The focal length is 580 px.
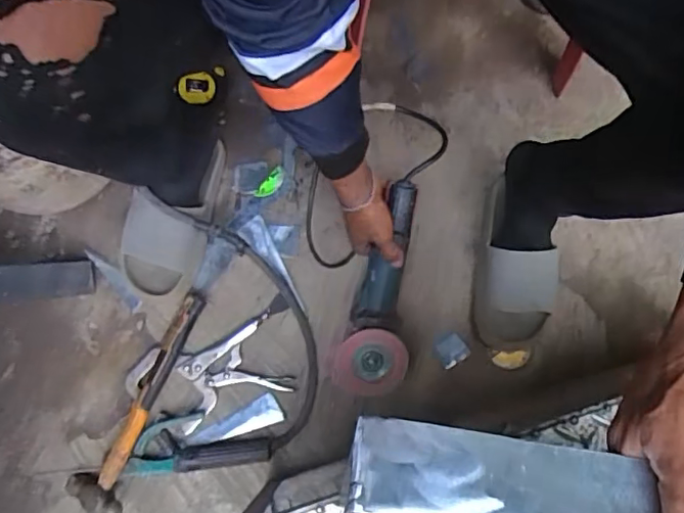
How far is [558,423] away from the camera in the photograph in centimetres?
54.7

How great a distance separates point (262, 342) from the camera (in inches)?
34.18

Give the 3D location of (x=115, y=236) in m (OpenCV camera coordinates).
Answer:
(-0.350, -0.029, 0.920)

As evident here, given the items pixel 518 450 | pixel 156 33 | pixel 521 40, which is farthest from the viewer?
pixel 521 40

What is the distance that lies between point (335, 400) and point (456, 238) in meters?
0.315

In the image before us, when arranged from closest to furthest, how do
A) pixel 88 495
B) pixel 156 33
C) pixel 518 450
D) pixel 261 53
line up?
pixel 518 450 → pixel 156 33 → pixel 261 53 → pixel 88 495

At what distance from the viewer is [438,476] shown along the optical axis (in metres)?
0.287

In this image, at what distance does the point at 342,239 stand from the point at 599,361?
1.438 feet

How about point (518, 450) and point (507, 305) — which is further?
point (507, 305)

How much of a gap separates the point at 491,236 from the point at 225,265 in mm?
413

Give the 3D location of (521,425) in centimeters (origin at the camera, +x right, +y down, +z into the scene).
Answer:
(26.5, 24.9, 82.6)

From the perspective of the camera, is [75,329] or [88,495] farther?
[75,329]

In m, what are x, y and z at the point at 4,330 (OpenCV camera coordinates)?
(-0.506, 0.113, 0.894)

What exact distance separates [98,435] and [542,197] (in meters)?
0.699

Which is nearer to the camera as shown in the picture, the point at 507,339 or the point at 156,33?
the point at 156,33

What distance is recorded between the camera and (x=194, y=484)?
32.31 inches

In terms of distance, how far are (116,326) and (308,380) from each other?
304 mm

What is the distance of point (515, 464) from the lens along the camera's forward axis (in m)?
0.292

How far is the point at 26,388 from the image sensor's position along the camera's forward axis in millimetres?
871

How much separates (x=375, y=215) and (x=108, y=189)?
47.2 centimetres

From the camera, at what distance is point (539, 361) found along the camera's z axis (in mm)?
859

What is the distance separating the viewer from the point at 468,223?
922 millimetres

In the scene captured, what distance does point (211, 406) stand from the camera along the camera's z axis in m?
0.842
